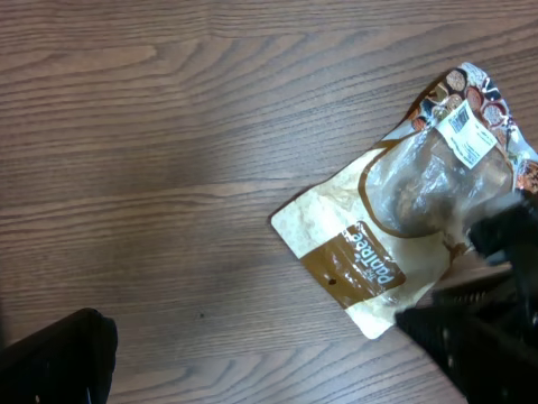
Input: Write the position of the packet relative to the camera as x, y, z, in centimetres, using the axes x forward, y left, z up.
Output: (32.3, -7.9, -2.1)
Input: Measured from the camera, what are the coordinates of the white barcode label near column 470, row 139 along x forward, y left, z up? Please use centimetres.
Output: (32.3, -16.6, 5.6)
